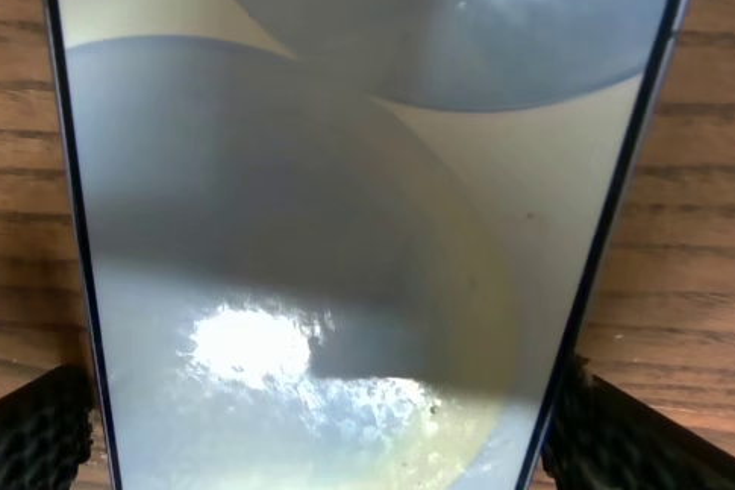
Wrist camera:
Prompt: Say whether the phone @ column 355, row 109 is less than 0.08 m from the pincer tips.
1. No
2. Yes
Response: 2. Yes

